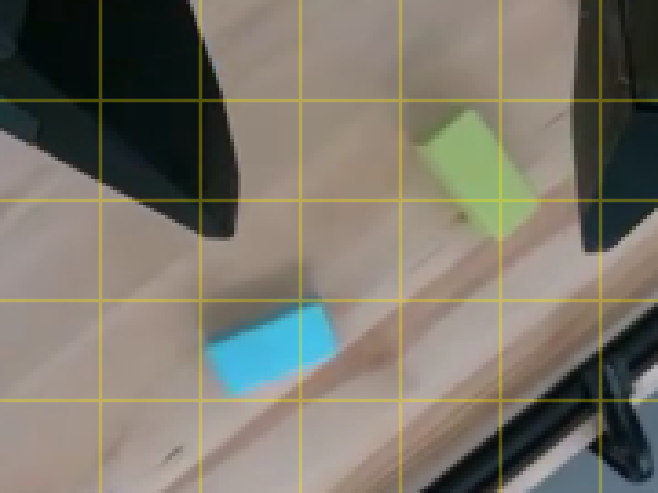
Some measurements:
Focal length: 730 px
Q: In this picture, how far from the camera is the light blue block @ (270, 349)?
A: 35.8 cm
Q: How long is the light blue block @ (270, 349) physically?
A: 6.2 cm
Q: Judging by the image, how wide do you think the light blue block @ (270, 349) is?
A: 3.2 cm
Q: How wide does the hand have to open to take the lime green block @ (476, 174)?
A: 3.5 cm
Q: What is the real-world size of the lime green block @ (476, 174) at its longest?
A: 6.0 cm
